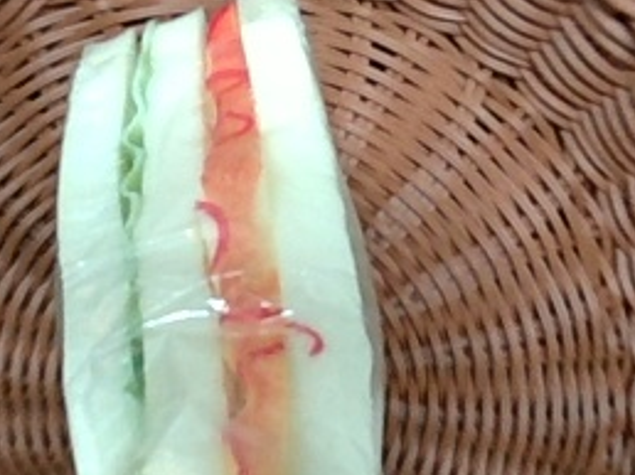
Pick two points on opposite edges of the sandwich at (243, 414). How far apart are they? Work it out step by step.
Actual size ≈ 5.2 cm
Edge pixels: (71, 435), (381, 398)
Size in pixels = √((381 − 71)² + (435 − 398)²) = 312 px
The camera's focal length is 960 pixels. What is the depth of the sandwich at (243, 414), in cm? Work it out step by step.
Depth = focal length × actual size ÷ size in pixels = 960 × 5.2 ÷ 312 = 16.0 cm
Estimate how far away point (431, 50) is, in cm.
24.7
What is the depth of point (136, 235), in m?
0.171
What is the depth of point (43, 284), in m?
0.261
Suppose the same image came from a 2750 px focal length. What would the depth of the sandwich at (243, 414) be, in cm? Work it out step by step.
Depth = focal length × actual size ÷ size in pixels = 2750 × 5.2 ÷ 312 = 45.8 cm
